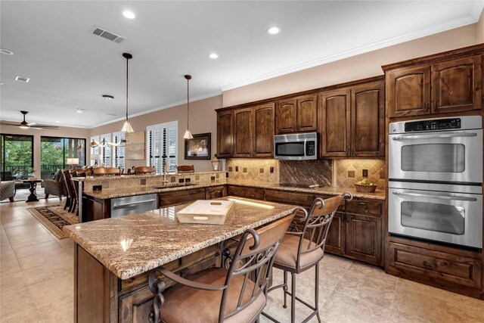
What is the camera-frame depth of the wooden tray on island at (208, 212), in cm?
147.9
